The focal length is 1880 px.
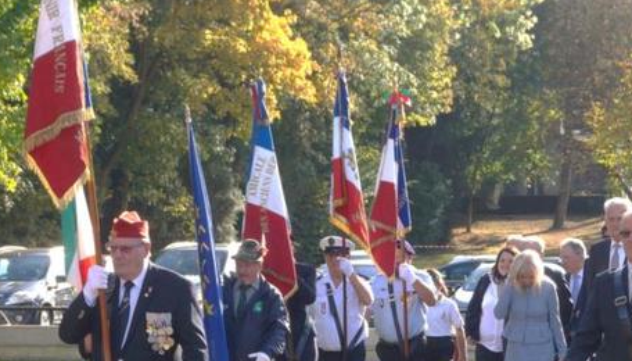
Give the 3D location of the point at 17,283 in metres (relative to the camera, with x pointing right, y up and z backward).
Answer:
(-6.04, -2.09, -38.54)

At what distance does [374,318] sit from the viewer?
18.3 metres

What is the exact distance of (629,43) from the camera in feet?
249

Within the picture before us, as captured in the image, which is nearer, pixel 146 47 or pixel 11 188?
pixel 11 188

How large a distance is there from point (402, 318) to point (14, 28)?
9.87m

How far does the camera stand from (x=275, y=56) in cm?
4611

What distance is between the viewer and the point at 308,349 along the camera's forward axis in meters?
15.9

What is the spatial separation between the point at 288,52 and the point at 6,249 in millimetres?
8797

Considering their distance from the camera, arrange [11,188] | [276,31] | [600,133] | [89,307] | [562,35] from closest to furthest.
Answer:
1. [89,307]
2. [11,188]
3. [276,31]
4. [600,133]
5. [562,35]

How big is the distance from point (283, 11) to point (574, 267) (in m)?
34.8

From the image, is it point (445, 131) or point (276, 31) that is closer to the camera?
point (276, 31)

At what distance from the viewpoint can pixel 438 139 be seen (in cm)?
7299

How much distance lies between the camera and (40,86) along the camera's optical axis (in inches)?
434

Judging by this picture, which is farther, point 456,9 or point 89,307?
point 456,9

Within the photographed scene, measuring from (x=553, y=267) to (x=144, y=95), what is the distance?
20.7 meters

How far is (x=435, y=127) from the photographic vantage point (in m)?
72.8

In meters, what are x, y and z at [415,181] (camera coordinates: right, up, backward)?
(3.66, -0.02, -69.41)

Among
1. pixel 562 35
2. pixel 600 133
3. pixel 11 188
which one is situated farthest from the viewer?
pixel 562 35

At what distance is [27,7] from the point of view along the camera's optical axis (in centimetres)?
2596

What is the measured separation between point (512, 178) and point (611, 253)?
63241 millimetres

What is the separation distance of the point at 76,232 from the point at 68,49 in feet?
3.52

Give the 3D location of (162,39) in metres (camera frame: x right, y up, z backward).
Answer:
(-3.70, 3.40, -45.91)

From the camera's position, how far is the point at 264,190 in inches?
666
